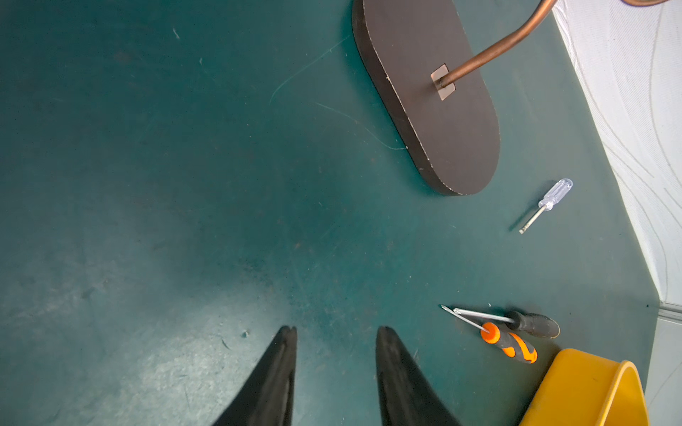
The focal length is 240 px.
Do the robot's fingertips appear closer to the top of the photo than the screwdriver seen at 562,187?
no
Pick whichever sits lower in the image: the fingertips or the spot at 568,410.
the spot at 568,410
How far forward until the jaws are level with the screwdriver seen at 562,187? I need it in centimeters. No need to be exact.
26 cm
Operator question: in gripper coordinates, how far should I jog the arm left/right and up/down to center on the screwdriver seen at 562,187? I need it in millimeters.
right by 323 mm, down by 42 mm
